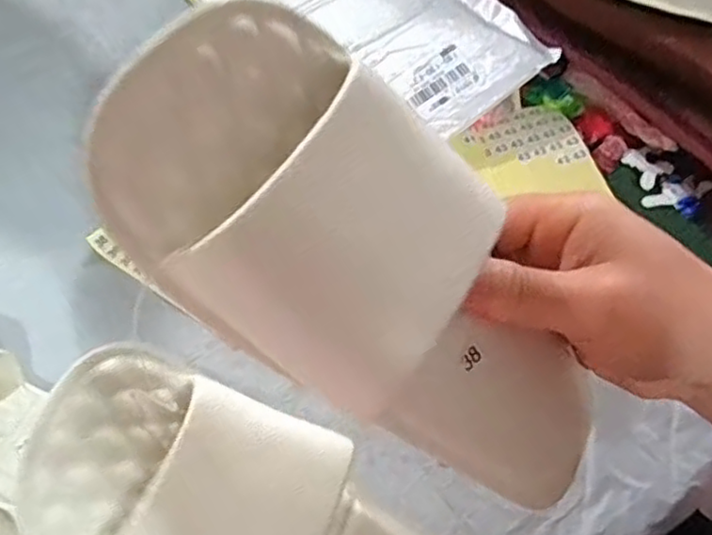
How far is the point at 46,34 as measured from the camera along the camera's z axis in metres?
0.69

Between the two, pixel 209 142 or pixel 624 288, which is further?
pixel 624 288

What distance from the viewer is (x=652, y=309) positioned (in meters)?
0.24

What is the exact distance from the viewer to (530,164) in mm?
558

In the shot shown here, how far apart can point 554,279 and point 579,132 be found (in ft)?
1.19

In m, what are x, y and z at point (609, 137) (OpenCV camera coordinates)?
(0.208, -0.105, 0.571)

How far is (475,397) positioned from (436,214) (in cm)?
8.6

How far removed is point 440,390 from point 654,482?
26.8 centimetres

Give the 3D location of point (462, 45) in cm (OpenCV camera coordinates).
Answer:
(8.7, -17.9, 57.4)

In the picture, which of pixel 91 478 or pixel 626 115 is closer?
pixel 91 478

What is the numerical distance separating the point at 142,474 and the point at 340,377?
4.99 inches

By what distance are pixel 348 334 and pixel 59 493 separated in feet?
0.47

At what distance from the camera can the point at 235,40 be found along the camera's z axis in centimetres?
20.7

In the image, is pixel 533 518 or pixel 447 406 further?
pixel 533 518

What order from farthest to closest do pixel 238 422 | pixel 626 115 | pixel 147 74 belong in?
pixel 626 115
pixel 238 422
pixel 147 74

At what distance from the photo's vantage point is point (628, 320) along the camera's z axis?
0.24 m

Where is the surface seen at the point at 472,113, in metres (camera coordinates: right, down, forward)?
(0.094, -0.123, 0.564)

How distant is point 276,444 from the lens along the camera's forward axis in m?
0.27

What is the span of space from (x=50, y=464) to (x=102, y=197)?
123 millimetres

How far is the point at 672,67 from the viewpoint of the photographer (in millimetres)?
507

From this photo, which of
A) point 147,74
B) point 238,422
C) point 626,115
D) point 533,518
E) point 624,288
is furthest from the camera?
point 626,115

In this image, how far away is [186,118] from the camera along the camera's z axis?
20.0 centimetres

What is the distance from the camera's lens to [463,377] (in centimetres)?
26.5
